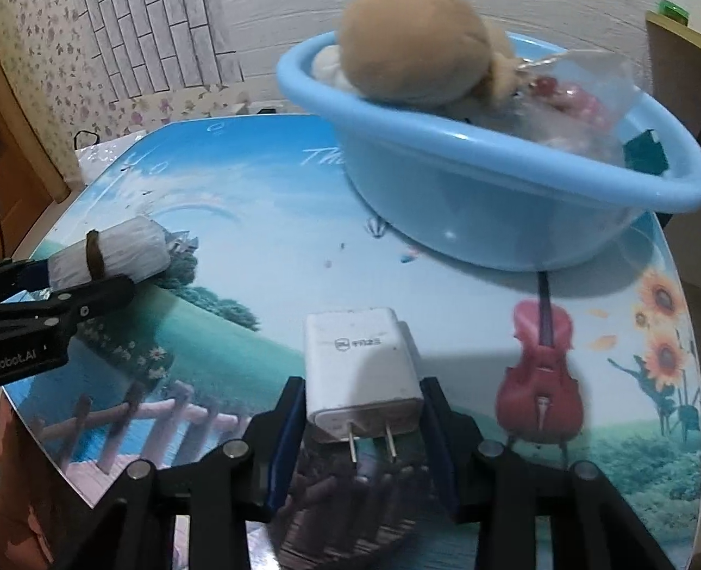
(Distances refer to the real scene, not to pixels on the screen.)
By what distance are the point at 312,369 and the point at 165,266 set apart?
131mm

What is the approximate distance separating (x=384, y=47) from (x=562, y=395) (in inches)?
6.04

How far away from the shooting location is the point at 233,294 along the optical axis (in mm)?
175

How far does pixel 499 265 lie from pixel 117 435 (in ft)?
0.704

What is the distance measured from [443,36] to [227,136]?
0.292 metres

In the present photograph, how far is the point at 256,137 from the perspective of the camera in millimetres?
287

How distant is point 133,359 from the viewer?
15.5 centimetres

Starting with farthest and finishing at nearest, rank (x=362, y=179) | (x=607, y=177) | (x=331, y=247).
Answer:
(x=331, y=247)
(x=362, y=179)
(x=607, y=177)

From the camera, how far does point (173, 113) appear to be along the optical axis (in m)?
0.855

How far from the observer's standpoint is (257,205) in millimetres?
221

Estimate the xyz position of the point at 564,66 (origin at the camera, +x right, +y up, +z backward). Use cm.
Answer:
(8.8, 9.4, -9.6)

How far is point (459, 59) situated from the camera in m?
0.069

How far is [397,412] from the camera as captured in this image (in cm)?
10.0

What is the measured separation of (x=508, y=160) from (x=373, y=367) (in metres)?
0.075

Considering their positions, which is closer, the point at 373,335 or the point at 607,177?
the point at 607,177

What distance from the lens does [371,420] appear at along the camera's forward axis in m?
0.102

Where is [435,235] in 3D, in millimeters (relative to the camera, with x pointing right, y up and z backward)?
(41, 24, -156)

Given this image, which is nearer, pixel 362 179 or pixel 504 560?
pixel 504 560

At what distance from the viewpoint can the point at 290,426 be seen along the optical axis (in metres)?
0.087

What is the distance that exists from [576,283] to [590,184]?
0.376 feet

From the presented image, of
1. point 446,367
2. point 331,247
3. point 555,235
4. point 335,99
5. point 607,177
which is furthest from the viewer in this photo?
point 331,247

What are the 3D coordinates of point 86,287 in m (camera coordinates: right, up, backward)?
(-0.137, 0.000, -0.133)

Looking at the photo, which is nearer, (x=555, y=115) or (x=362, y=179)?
(x=555, y=115)
